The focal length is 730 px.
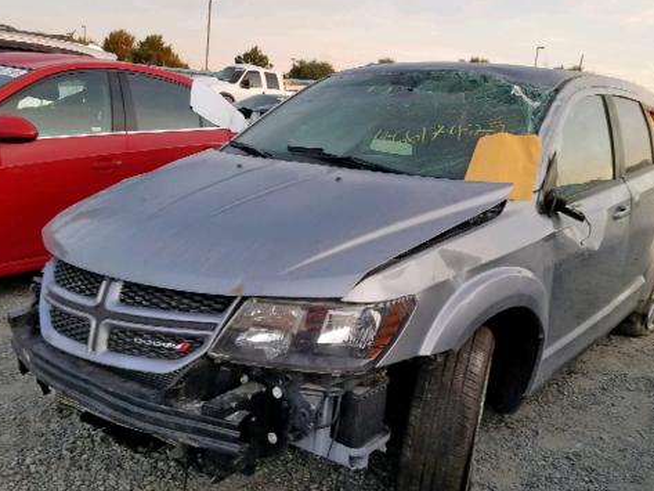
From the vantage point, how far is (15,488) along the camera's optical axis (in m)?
2.68

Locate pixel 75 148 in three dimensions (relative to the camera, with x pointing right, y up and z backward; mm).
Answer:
(-1686, 649, -4878)

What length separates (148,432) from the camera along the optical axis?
2159 mm

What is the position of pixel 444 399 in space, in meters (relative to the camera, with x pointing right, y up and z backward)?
(0.38, -0.50, -2.36)

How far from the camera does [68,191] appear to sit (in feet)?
15.7

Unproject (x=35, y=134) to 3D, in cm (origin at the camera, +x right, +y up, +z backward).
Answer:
(-180, 68, -448)

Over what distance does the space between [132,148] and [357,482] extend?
324 cm

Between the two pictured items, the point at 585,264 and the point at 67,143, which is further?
the point at 67,143

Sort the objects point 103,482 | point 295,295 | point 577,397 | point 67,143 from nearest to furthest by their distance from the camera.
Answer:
1. point 295,295
2. point 103,482
3. point 577,397
4. point 67,143

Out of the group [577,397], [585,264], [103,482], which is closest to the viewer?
[103,482]

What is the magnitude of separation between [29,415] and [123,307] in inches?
49.8

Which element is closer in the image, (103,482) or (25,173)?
(103,482)

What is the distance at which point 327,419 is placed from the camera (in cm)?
217

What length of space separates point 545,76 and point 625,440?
1776mm

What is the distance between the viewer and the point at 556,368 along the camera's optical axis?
3.24 metres

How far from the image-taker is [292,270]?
2.17 metres

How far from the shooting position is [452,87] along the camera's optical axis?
3.47 meters

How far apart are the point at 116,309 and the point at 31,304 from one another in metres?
0.63

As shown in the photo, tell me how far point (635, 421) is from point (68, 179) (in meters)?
3.69

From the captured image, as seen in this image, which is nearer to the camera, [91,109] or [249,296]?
[249,296]

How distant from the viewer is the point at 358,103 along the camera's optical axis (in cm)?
358

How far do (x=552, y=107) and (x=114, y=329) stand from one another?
6.78 ft

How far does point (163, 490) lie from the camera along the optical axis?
2.72 m
